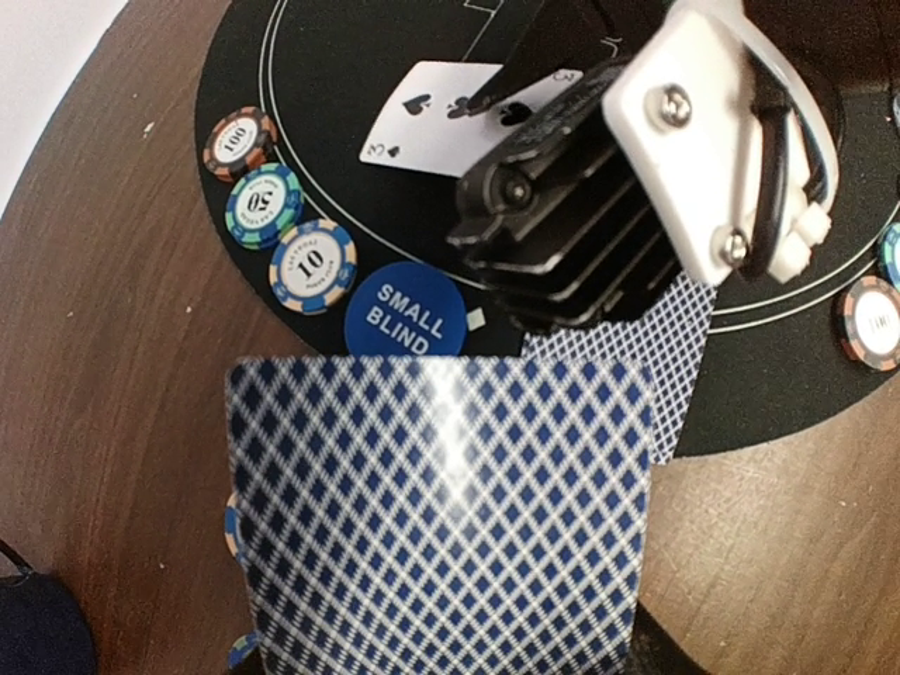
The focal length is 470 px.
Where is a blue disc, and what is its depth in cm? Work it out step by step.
Pixel: (408, 310)
Edges: (349, 308), (464, 308)
Size in the image = 464 − 349 = 115 px
Actual size ≈ 4.6 cm
Depth = focal length × actual size ÷ size in the image = 470 × 4.6 ÷ 115 = 18.8 cm
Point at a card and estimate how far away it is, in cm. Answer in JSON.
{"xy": [423, 132], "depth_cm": 19.0}
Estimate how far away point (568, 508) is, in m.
0.061
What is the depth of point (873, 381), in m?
0.146
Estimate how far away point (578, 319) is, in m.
0.068
